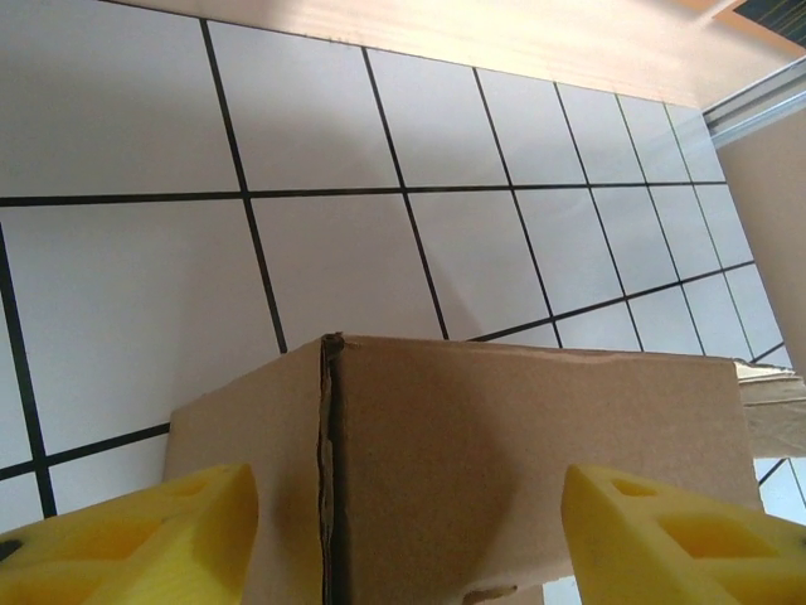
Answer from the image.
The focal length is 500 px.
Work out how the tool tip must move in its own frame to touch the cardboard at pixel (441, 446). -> 0.006 metres right, then 0.007 metres up, then 0.004 metres forward.
